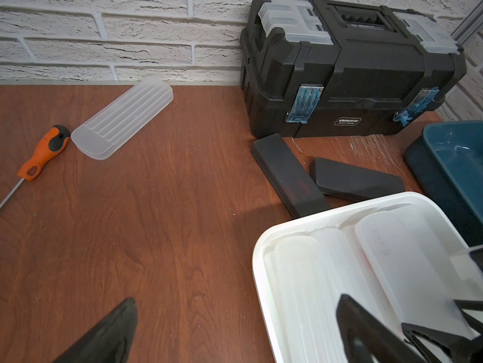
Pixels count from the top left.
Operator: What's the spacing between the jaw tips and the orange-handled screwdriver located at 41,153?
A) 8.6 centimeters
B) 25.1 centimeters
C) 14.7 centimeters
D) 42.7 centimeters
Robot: D
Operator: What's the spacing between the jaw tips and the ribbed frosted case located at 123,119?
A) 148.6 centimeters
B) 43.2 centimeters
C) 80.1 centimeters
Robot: B
